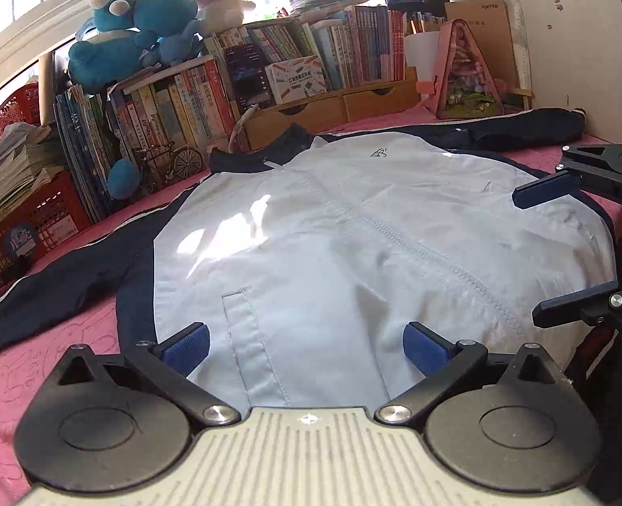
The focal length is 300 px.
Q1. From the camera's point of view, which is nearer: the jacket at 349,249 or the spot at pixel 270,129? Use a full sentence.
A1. Of the jacket at 349,249 and the spot at pixel 270,129, nearest the camera position is the jacket at 349,249.

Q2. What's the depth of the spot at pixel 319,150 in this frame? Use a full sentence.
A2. The spot at pixel 319,150 sits 46.3 cm from the camera.

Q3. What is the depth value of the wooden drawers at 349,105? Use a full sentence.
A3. From the lens, the wooden drawers at 349,105 is about 64.9 cm away.

